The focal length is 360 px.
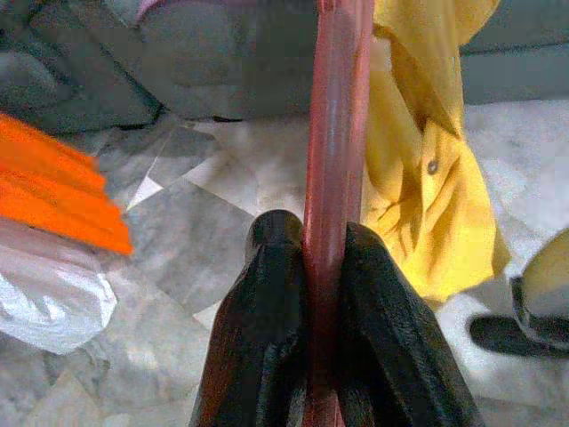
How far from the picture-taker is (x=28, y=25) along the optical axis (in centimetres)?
92.7

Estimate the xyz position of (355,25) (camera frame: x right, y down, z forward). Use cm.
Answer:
(1.4, -3.9, 7.5)

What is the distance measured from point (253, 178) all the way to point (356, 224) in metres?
0.959

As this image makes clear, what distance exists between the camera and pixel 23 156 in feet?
2.772

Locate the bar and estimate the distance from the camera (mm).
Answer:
(338, 107), 72 mm

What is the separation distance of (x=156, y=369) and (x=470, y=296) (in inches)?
28.31

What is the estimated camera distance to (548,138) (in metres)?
0.835

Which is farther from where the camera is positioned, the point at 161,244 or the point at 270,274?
the point at 161,244

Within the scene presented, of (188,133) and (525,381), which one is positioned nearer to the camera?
(525,381)

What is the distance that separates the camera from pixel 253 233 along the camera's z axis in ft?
0.283

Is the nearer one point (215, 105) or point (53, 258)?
point (53, 258)

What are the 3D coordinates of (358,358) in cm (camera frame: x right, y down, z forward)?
(1.2, 2.5, 6.2)

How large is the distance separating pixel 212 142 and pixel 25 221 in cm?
55.6

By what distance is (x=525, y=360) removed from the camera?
0.633 metres

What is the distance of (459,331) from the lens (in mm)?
682

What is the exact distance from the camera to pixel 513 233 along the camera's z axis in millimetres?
754

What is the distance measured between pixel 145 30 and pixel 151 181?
1.566 feet

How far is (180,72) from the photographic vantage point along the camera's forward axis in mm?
915
